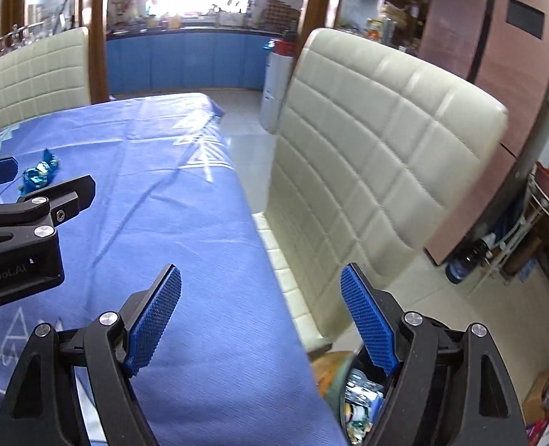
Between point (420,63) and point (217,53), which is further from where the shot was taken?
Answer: Point (217,53).
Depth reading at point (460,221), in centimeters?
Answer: About 107.1 centimetres.
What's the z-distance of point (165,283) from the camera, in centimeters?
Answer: About 9.8 centimetres.
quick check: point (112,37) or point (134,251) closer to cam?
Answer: Point (134,251).
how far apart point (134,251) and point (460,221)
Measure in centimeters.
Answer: About 141.4 centimetres.
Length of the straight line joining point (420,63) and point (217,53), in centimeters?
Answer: About 284.8 centimetres.
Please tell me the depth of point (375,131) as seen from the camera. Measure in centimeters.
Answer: About 30.1 centimetres.
